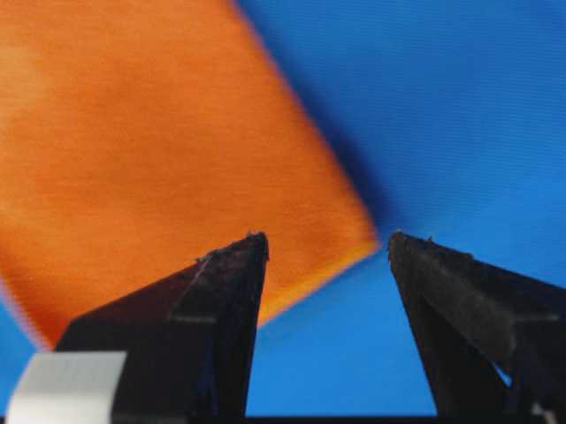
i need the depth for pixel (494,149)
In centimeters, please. 24.2 cm
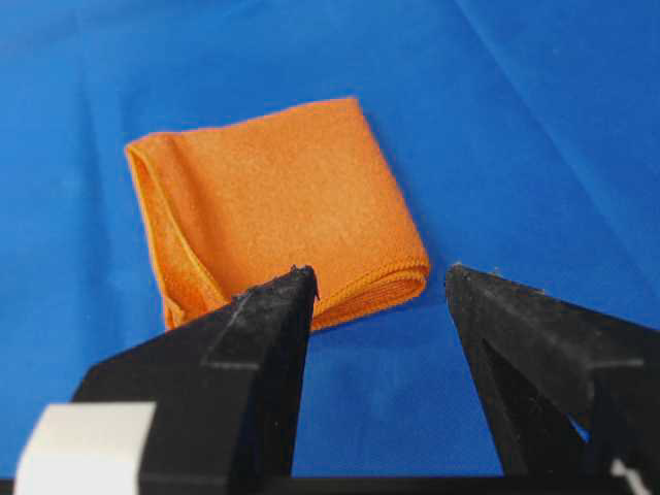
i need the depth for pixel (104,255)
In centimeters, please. 38.8 cm
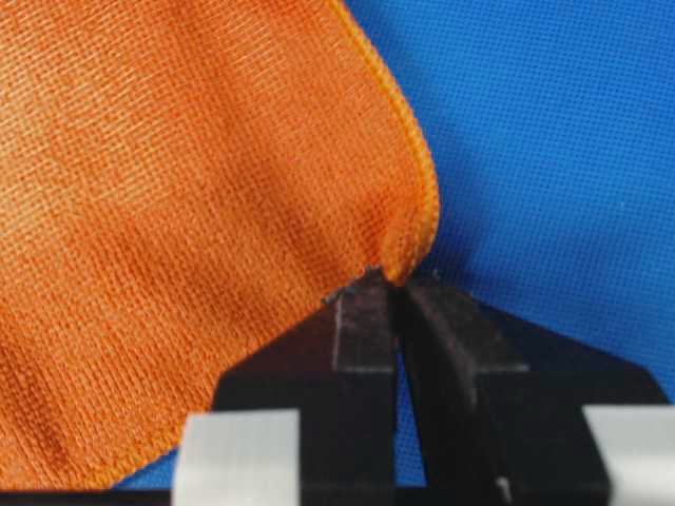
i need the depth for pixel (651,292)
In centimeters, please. 15.4 cm
